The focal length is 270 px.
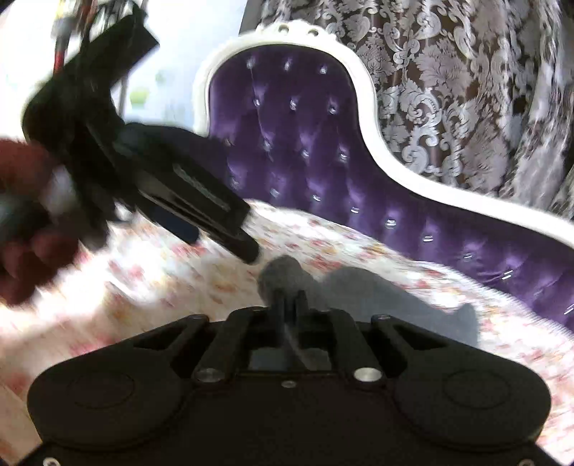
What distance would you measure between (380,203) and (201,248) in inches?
15.34

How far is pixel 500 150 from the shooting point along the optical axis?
1.311 feet

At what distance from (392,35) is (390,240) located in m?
0.530

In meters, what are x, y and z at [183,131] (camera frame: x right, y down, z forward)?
(-0.262, -0.251, 0.581)

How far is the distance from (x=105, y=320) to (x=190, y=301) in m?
0.099

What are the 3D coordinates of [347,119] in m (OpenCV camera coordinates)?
(0.136, -0.279, 0.593)

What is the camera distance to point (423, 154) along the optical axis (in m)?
0.530

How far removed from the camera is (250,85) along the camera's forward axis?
24.00 inches

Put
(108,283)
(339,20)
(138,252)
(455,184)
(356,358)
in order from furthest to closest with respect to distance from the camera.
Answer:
(339,20)
(455,184)
(138,252)
(108,283)
(356,358)

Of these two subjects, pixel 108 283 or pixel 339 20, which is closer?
pixel 108 283

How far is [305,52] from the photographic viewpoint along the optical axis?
0.597 metres

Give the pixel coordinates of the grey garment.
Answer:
(283, 276)

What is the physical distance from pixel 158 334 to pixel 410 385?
0.235ft

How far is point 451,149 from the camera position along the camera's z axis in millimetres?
509

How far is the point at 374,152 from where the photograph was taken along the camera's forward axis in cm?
58.7

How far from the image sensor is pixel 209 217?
133mm

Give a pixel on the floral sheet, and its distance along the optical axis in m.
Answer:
[179, 283], 0.297 m

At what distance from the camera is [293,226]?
53.6cm

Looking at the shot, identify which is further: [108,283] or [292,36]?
[292,36]
